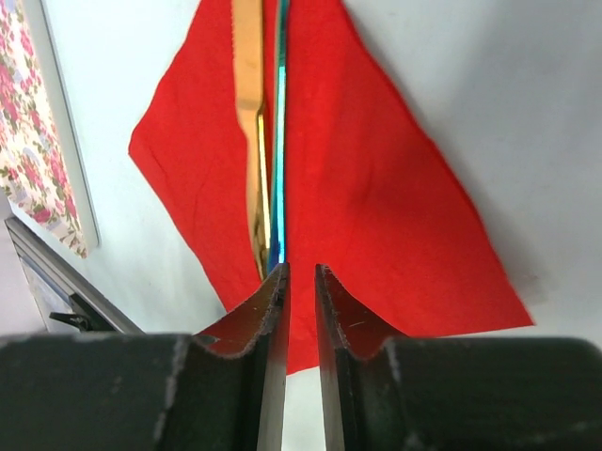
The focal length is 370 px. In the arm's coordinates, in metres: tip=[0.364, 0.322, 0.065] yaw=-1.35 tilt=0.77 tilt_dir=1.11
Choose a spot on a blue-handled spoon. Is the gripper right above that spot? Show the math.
Blue-handled spoon: at (280, 141)
Going straight down, the gripper lands at: (356, 232)
Error right in the picture ≈ -0.043 m
Error up in the picture ≈ 0.039 m
Picture right, in the arm's axes = (cos(yaw), sin(yaw)) = (cos(-1.35), sin(-1.35)) = (0.219, -0.976)
Picture up, in the arm's axes = (-sin(yaw), cos(yaw)) = (0.976, 0.219)
Move = error right * picture right + error up * picture up = -0.043 * (0.219, -0.976) + 0.039 * (0.976, 0.219) = (0.029, 0.051) m
Target = tip + move = (0.364, 0.322) + (0.029, 0.051) = (0.393, 0.373) m
Distance to move = sqrt(0.029^2 + 0.051^2) = 0.059 m
Lined up (within 0.02 m)? 0.059 >= 0.02, so no
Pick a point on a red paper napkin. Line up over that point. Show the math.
Red paper napkin: at (376, 188)
Going straight down, the gripper lands at: (356, 232)
Error right in the picture ≈ 0.010 m
Error up in the picture ≈ 0.024 m
Picture right, in the arm's axes = (cos(yaw), sin(yaw)) = (cos(-1.35), sin(-1.35)) = (0.219, -0.976)
Picture up, in the arm's axes = (-sin(yaw), cos(yaw)) = (0.976, 0.219)
Move = error right * picture right + error up * picture up = 0.010 * (0.219, -0.976) + 0.024 * (0.976, 0.219) = (0.026, -0.005) m
Target = tip + move = (0.364, 0.322) + (0.026, -0.005) = (0.390, 0.317) m
Distance to move = sqrt(0.026^2 + (-0.005)^2) = 0.026 m
Lined up before the move (within 0.02 m)? 0.026 >= 0.02, so no
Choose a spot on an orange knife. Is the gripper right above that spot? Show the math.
Orange knife: at (249, 123)
Going straight down, the gripper lands at: (356, 232)
Error right in the picture ≈ -0.062 m
Error up in the picture ≈ 0.048 m
Picture right, in the arm's axes = (cos(yaw), sin(yaw)) = (cos(-1.35), sin(-1.35)) = (0.219, -0.976)
Picture up, in the arm's axes = (-sin(yaw), cos(yaw)) = (0.976, 0.219)
Move = error right * picture right + error up * picture up = -0.062 * (0.219, -0.976) + 0.048 * (0.976, 0.219) = (0.033, 0.071) m
Target = tip + move = (0.364, 0.322) + (0.033, 0.071) = (0.397, 0.393) m
Distance to move = sqrt(0.033^2 + 0.071^2) = 0.078 m
Lined up (within 0.02 m)? 0.078 >= 0.02, so no
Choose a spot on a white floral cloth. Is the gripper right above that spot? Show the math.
White floral cloth: at (23, 123)
Going straight down, the gripper lands at: (356, 232)
Error right in the picture ≈ -0.392 m
Error up in the picture ≈ 0.020 m
Picture right, in the arm's axes = (cos(yaw), sin(yaw)) = (cos(-1.35), sin(-1.35)) = (0.219, -0.976)
Picture up, in the arm's axes = (-sin(yaw), cos(yaw)) = (0.976, 0.219)
Move = error right * picture right + error up * picture up = -0.392 * (0.219, -0.976) + 0.020 * (0.976, 0.219) = (-0.066, 0.387) m
Target = tip + move = (0.364, 0.322) + (-0.066, 0.387) = (0.298, 0.709) m
Distance to move = sqrt((-0.066)^2 + 0.387^2) = 0.393 m
Lined up (within 0.02 m)? 0.393 >= 0.02, so no
